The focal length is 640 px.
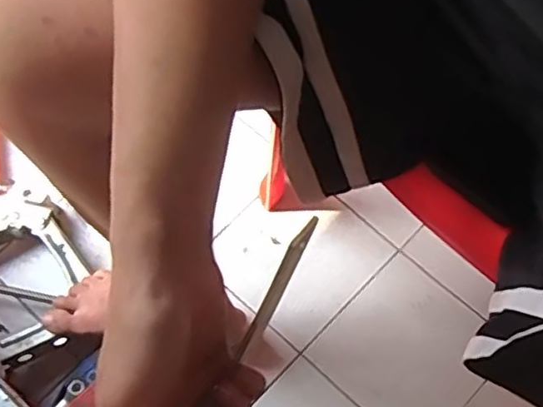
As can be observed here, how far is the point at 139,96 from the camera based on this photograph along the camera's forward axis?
321mm

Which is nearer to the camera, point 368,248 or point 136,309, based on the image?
point 136,309

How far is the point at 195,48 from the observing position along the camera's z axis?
325mm

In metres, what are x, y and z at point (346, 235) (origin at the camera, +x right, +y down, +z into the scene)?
(0.103, 0.045, 0.859)

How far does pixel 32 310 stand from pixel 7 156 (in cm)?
22.4

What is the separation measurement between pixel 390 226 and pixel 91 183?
0.471 meters

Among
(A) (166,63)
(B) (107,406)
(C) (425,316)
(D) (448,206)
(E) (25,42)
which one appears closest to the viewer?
(B) (107,406)

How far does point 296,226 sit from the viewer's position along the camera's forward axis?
85.0cm

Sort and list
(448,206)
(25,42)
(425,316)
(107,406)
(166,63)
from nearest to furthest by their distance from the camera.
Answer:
(107,406) < (166,63) < (25,42) < (448,206) < (425,316)

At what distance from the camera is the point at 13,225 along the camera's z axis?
2.815 feet

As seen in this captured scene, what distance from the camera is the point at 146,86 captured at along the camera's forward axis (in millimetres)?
321

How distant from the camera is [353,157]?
465 millimetres

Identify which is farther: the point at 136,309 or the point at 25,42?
the point at 25,42

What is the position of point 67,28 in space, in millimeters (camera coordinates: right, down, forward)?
(-109, -92, 371)

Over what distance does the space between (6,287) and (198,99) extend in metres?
0.598

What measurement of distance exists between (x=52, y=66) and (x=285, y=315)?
51.4cm

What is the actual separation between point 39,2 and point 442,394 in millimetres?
625

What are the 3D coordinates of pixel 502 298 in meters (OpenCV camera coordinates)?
(0.158, 0.064, 0.418)

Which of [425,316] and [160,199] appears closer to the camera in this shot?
[160,199]

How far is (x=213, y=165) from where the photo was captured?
1.088 feet

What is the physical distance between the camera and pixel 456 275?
0.841 metres

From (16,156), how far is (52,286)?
0.188m

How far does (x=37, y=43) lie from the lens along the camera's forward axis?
36.9 cm
